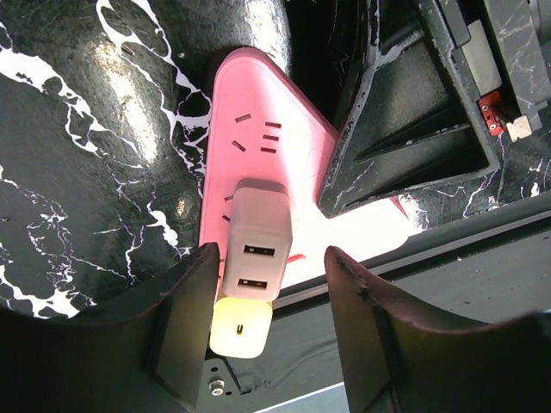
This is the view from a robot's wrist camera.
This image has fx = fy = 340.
the plug at (261, 227) lateral offset ... left by 4mm
